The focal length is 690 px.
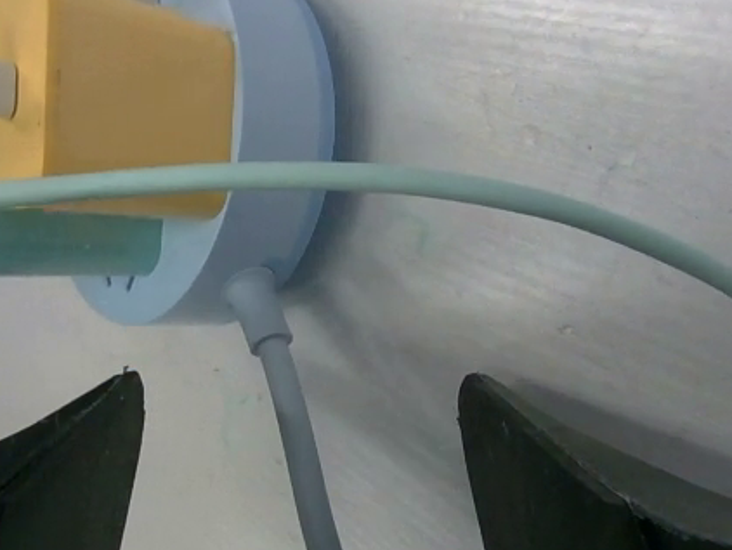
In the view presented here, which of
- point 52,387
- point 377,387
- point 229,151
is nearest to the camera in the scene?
point 229,151

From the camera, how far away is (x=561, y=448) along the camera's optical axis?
0.10 metres

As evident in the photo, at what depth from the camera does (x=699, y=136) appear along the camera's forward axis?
0.426ft

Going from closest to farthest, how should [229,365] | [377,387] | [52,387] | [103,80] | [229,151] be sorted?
1. [103,80]
2. [229,151]
3. [377,387]
4. [229,365]
5. [52,387]

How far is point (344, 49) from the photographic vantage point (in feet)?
0.59

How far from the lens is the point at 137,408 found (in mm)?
143

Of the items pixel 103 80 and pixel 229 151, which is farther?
pixel 229 151

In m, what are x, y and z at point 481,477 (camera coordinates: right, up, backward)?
(0.023, -0.040, -0.135)

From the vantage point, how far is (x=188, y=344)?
229 millimetres

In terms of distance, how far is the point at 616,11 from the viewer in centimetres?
13.7

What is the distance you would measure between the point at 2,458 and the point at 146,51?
0.08 meters

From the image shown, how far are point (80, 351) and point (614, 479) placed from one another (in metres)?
0.24

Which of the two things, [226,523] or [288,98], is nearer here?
[288,98]

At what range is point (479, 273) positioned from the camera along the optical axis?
6.27 inches

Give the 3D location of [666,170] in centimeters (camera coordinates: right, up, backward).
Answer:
(5.6, 1.9, -13.4)

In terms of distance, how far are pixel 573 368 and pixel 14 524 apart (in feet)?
0.36

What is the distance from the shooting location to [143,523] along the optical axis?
25.7 cm

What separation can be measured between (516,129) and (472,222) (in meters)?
0.02

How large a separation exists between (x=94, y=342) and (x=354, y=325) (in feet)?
0.45

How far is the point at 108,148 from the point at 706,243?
0.11 metres

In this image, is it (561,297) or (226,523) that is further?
(226,523)

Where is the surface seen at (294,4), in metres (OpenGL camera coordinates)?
(-0.017, 0.063, -0.162)

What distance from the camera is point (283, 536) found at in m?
0.21
